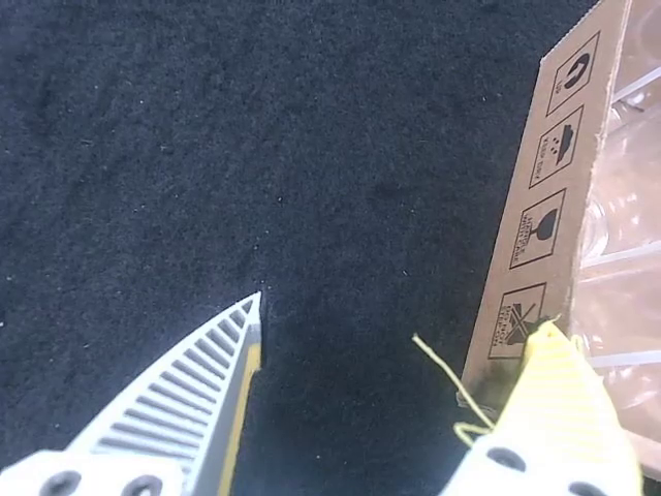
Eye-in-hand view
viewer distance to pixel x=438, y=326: 16.8 centimeters
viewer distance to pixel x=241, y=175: 16.9 centimeters
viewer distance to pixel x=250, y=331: 11.9 centimeters
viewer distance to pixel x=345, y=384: 15.7 centimeters
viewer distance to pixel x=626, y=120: 20.1 centimeters
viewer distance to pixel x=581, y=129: 15.2 centimeters
